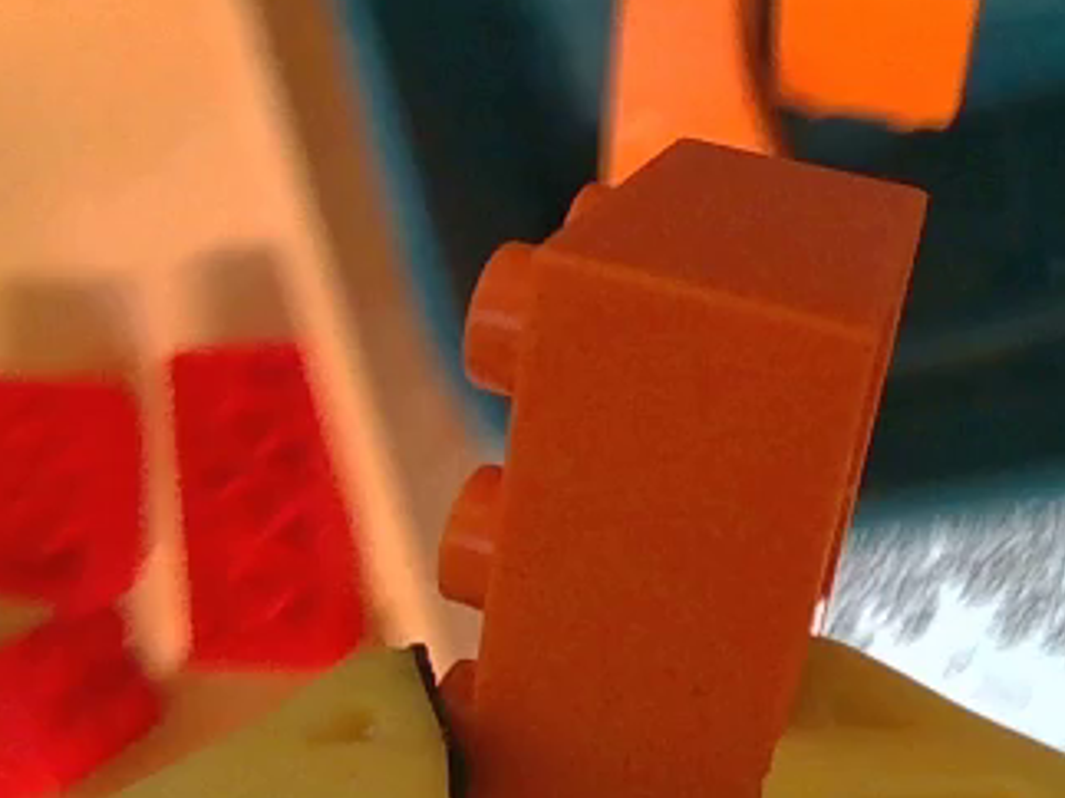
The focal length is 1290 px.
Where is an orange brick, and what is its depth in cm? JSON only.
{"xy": [670, 535], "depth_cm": 6.9}
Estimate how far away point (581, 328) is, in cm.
6.8
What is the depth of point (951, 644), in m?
0.243
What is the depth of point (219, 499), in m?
0.257
